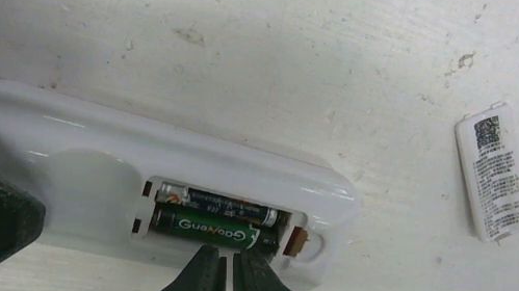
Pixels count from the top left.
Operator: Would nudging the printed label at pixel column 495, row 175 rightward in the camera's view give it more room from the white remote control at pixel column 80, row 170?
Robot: yes
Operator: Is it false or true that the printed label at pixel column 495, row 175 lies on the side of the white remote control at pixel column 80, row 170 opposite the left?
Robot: true
